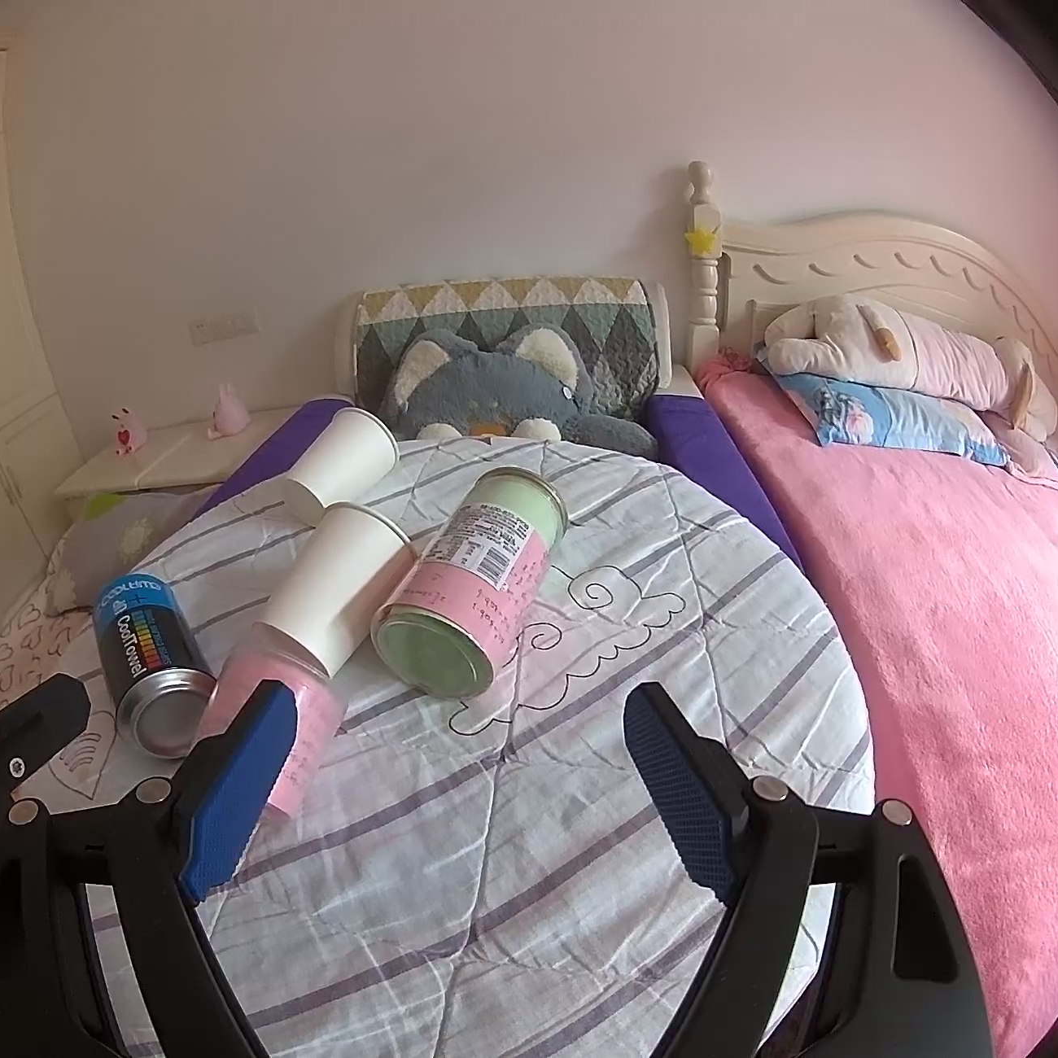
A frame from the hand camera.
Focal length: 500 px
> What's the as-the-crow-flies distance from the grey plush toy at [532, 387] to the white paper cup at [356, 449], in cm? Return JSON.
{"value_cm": 59.8}
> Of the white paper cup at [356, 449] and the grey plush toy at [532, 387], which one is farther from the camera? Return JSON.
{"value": "grey plush toy"}
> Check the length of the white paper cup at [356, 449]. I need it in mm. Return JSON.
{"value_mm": 105}
